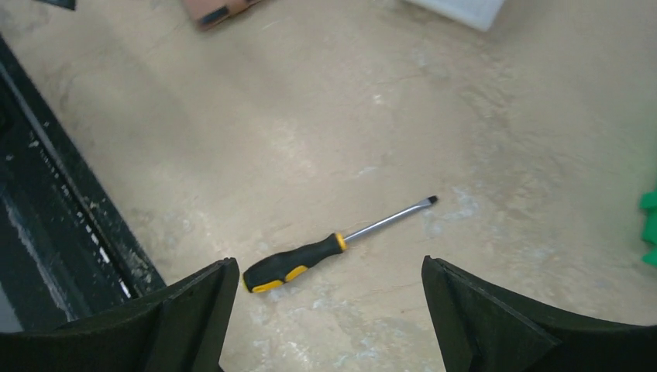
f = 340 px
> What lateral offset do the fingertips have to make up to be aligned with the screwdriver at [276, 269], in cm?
4.9 cm left.
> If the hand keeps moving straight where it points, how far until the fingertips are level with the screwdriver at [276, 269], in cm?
9.6 cm forward.
